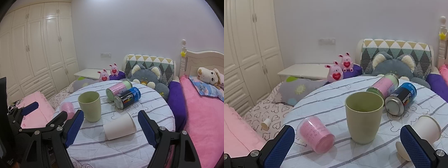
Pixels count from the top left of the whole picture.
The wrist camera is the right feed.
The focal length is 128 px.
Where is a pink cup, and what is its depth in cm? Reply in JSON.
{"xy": [316, 137], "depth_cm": 23.8}
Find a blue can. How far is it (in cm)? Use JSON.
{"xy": [401, 99], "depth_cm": 32.2}
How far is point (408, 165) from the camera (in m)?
0.202
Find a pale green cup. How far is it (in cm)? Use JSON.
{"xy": [363, 117], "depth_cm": 22.7}
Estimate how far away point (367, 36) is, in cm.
125.9
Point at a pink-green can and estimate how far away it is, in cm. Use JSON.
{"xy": [383, 85], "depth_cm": 38.7}
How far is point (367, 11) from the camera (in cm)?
112.3
